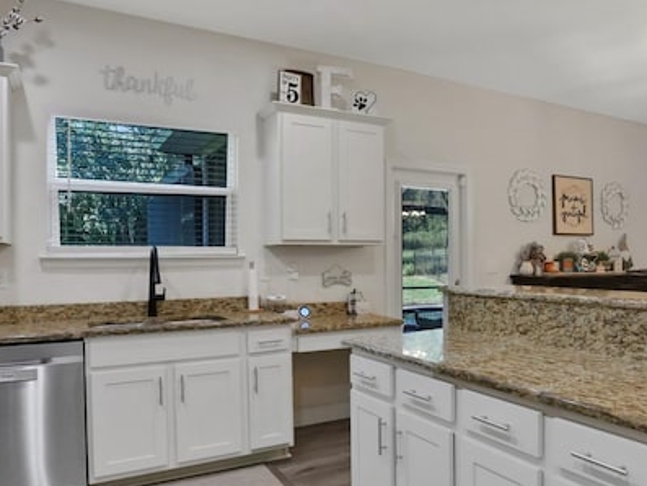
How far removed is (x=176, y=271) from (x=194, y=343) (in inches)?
28.5

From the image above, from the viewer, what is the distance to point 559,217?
17.8ft

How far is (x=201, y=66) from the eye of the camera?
395 cm

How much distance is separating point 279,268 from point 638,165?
450cm

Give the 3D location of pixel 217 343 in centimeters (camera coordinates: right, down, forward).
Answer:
(-61, 59, 331)

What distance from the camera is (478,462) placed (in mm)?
1738

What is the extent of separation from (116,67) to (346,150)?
5.15ft

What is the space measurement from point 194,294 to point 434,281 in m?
2.07

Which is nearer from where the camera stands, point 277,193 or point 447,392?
point 447,392

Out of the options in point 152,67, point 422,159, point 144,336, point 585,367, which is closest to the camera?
point 585,367

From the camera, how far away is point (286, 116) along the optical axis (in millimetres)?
3846

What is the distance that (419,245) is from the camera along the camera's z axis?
4753 mm

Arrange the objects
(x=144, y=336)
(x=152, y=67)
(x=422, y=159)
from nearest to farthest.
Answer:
1. (x=144, y=336)
2. (x=152, y=67)
3. (x=422, y=159)

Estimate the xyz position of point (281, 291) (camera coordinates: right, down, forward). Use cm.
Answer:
(-30, 36, 410)

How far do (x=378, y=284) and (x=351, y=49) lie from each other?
1.82 metres

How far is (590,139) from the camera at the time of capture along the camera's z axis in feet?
18.8

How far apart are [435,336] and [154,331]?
159 centimetres

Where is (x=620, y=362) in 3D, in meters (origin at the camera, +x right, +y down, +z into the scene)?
(1.03, 0.41, 1.81)

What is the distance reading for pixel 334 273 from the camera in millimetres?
4302

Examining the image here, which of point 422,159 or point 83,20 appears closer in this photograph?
point 83,20

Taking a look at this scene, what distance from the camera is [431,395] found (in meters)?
1.96

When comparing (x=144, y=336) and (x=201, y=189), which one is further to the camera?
(x=201, y=189)

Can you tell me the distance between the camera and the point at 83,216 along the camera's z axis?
3.65 metres
